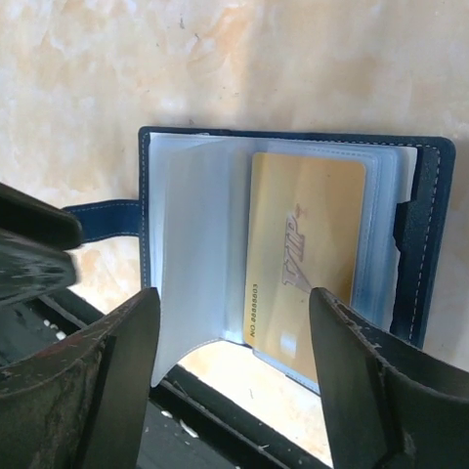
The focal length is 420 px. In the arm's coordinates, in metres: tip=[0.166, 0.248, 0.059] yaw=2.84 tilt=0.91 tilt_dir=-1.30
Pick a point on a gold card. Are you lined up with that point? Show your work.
Gold card: pixel (305, 235)
Going straight down, the gripper lands at: (275, 279)
Error right in the image ≈ 0.015 m
Error up in the image ≈ 0.019 m
Image right, in the arm's axes = (cos(yaw), sin(yaw)) = (cos(2.84), sin(2.84)) = (-0.955, 0.297)
Image up, in the arm's axes = (-sin(yaw), cos(yaw)) = (-0.297, -0.955)
Move = error right × image right + error up × image up = 0.015 × (-0.955, 0.297) + 0.019 × (-0.297, -0.955) = (-0.020, -0.014) m
Goal = tip + move = (0.166, 0.248) + (-0.020, -0.014) = (0.146, 0.234) m
Distance to move = √((-0.020)² + (-0.014)²) = 0.024 m
Lined up (within 0.02 m)? 0.024 ≥ 0.02, so no
